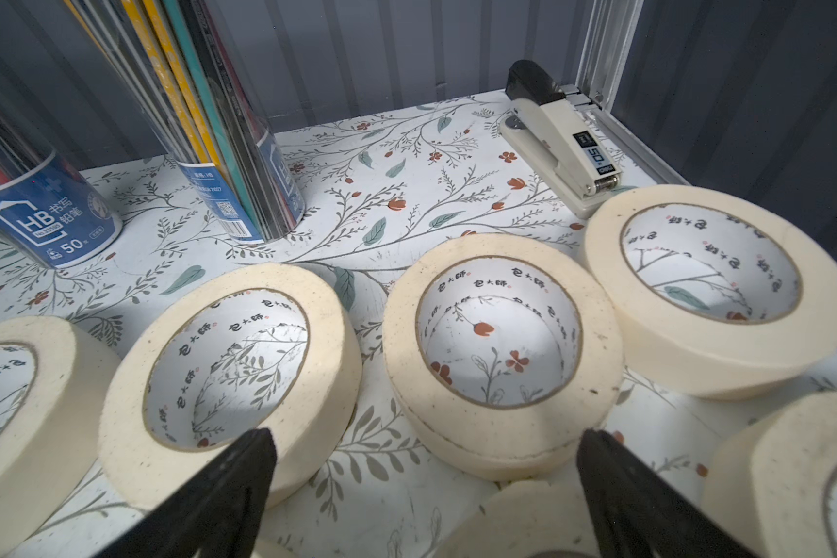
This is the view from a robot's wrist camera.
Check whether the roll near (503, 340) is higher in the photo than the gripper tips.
Yes.

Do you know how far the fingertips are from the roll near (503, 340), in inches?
Straight-line range from the fingertips to the roll near (503, 340): 4.3 inches.

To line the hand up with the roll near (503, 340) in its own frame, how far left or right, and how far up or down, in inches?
The sideways and vertical offset from the gripper's axis to the roll near (503, 340) is 1.7 inches right and 1.5 inches down.

